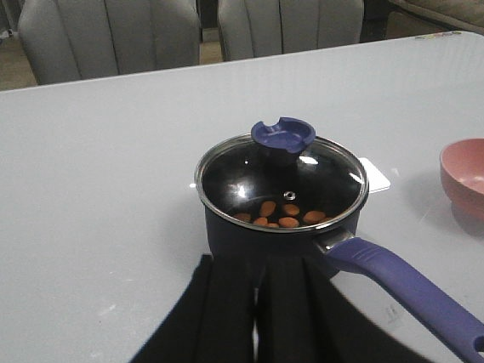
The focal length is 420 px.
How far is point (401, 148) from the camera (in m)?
0.616
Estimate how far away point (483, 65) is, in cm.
88.2
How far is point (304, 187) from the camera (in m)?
0.390
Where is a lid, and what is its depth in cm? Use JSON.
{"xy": [276, 178], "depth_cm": 39.7}
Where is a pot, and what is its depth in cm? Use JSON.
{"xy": [276, 157], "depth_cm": 38.6}
